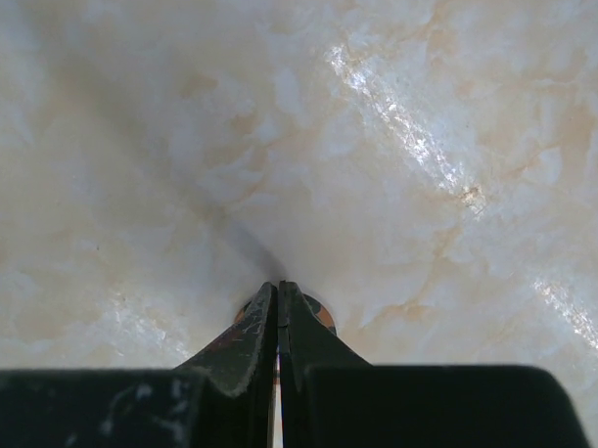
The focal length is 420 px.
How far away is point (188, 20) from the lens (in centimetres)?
12.6

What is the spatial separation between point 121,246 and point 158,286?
0.063ft

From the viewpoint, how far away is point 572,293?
0.162 meters

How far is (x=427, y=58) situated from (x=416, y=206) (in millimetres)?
48

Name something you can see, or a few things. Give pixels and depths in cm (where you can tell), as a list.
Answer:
- tabletop [464,140]: 14.2 cm
- loose chip [319,313]

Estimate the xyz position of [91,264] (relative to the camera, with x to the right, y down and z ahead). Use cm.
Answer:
(-7.4, 1.5, 15.0)

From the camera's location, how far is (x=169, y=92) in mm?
133

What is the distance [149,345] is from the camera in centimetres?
16.1

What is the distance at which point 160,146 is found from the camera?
0.452 feet

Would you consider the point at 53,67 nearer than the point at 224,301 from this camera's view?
Yes

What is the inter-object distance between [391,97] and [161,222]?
0.087 meters

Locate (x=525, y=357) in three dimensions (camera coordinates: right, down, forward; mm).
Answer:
(92, 54, 171)

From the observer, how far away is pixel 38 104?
13.2cm

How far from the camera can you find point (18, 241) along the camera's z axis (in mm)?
145

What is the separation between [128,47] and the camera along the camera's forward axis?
128 mm

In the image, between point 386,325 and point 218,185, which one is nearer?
point 218,185

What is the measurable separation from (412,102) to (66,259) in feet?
0.429
